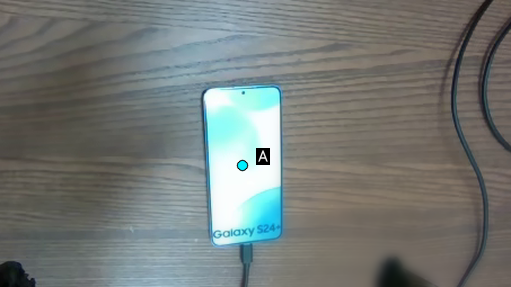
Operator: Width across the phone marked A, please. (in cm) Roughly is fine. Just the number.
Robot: 7
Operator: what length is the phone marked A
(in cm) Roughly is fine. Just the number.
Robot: 16
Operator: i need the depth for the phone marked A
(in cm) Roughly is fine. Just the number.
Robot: 36
